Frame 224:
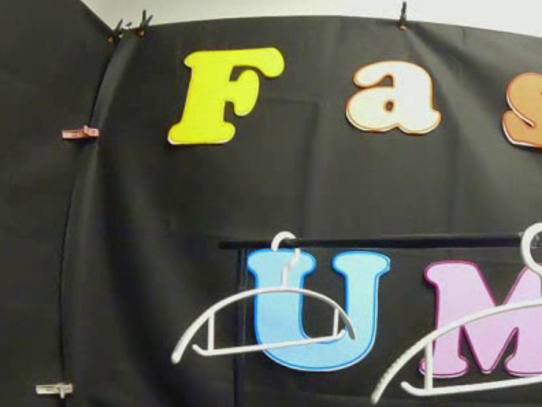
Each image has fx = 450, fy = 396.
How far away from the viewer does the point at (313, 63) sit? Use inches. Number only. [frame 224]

43.2

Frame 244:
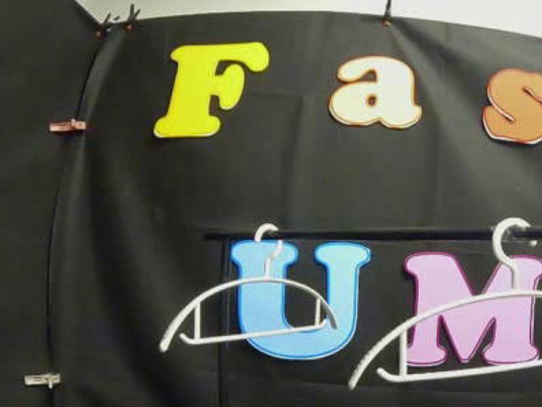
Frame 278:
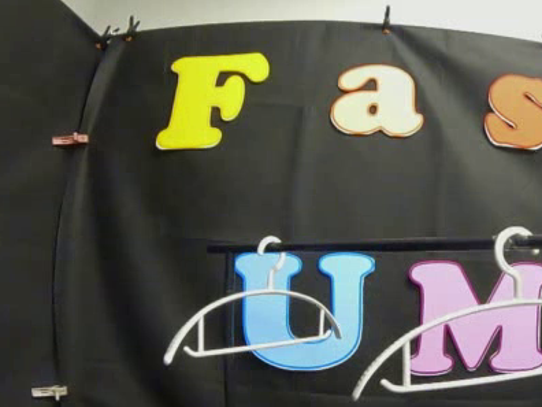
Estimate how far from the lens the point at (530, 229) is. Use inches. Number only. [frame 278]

37.2

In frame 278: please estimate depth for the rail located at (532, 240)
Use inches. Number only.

16.6

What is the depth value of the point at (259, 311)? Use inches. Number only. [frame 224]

38.1

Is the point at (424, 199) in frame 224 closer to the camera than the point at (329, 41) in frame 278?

Yes.

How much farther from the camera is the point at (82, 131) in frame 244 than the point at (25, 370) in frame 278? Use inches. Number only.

9.9

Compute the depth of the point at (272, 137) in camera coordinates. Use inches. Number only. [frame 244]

42.2

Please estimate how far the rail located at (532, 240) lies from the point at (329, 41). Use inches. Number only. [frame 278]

36.2

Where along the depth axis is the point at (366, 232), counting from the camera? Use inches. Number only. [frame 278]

39.5

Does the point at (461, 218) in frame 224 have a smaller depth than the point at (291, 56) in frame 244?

Yes.

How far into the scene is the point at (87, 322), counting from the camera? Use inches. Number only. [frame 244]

39.7

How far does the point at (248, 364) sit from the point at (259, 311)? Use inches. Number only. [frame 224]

5.5

